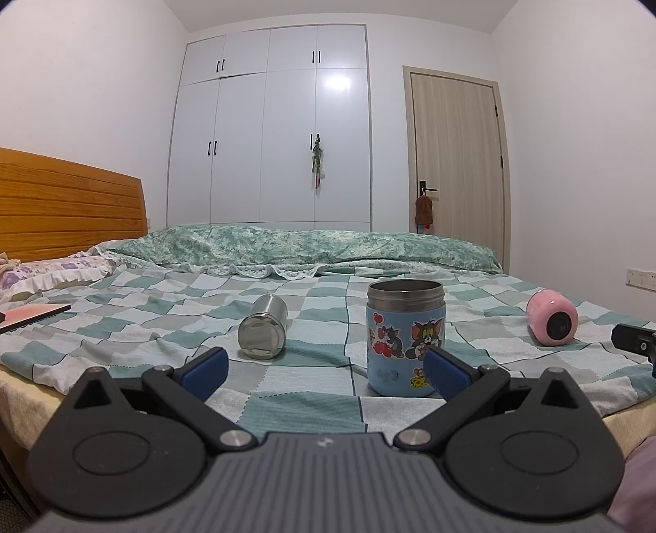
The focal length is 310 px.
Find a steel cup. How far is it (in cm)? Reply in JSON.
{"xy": [263, 327], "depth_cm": 39.5}
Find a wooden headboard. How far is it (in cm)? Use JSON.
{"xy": [70, 205], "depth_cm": 117.2}
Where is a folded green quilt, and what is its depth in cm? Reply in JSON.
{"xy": [312, 248], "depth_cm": 121.5}
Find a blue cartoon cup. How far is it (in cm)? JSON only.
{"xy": [405, 340], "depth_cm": 27.1}
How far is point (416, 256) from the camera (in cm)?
114.4
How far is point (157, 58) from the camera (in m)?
1.810
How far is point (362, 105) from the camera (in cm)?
223.1
